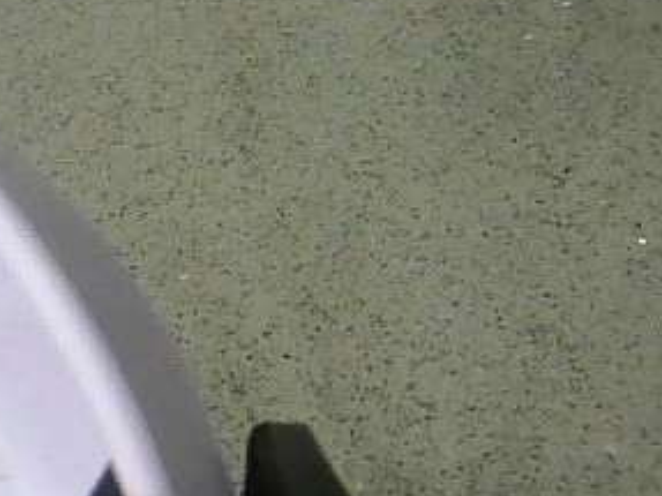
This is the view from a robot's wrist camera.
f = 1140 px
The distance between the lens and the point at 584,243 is 47.7 centimeters.
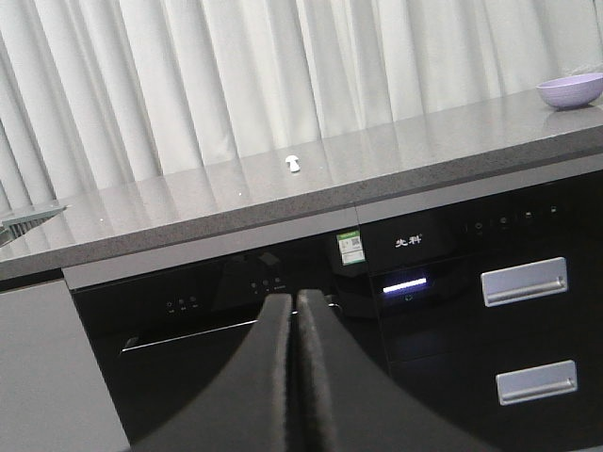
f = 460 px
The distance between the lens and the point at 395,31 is 139.6 centimeters.
